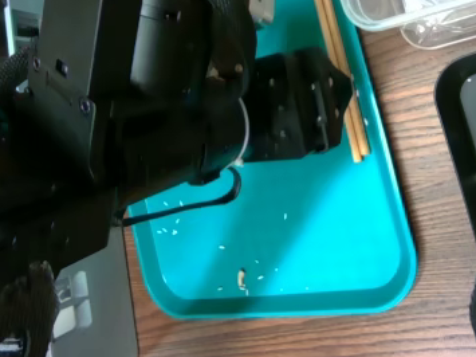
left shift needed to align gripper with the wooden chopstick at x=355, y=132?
No.
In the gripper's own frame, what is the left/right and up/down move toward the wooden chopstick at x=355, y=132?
Right by 7.4 cm and down by 8.0 cm.
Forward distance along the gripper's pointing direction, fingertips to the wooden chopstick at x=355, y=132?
24.7 cm.
